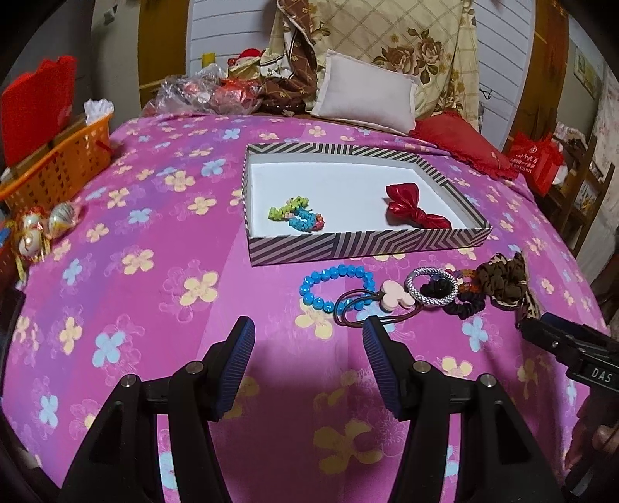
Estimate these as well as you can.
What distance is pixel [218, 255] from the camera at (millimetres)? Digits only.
227

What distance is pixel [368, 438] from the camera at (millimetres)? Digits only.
128

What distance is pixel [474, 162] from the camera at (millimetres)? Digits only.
572

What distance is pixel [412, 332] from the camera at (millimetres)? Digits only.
190

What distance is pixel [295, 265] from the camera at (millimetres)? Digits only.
228

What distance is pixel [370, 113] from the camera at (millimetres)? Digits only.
735

